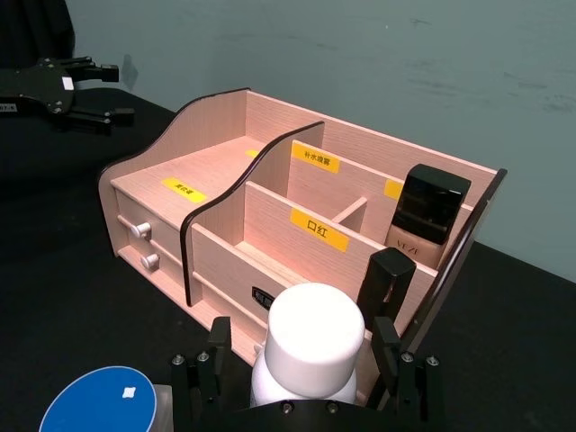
Looking at the spot at <485, 114> and the spot at <236, 346>, the one further back is the spot at <485, 114>.
Looking at the spot at <291, 37> and the spot at <42, 329>, the one further back is the spot at <291, 37>.
Looking at the spot at <130, 297> and the spot at <280, 281>, the one further back is the spot at <130, 297>.
The spot at <450, 58> has a depth from the camera of 383 millimetres.
The spot at <291, 37> and the spot at <485, 114> sit about 277 millimetres from each other.
